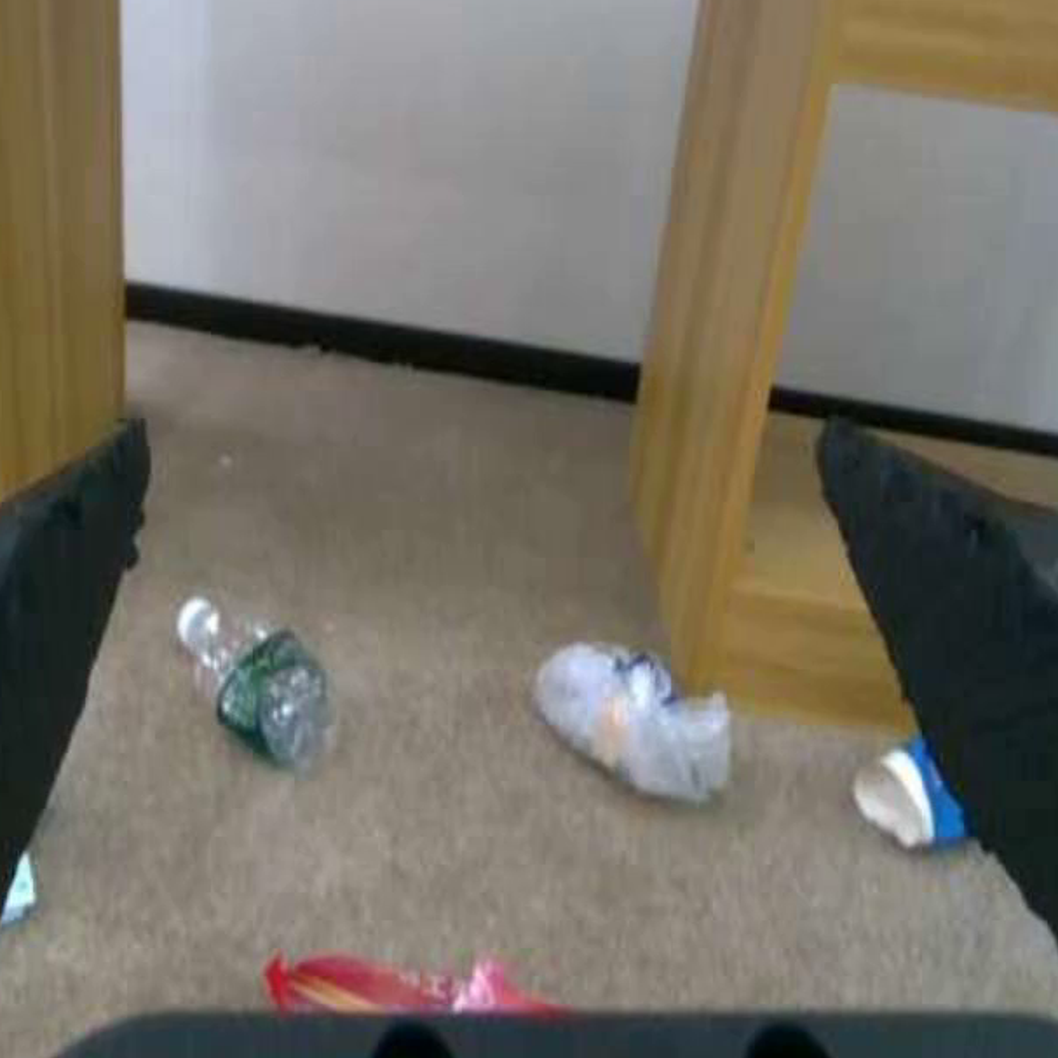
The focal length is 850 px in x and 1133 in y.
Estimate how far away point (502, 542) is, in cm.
89.3
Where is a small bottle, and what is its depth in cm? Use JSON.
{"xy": [255, 671], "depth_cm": 61.2}
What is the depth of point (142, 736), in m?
0.611
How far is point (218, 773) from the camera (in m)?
0.592
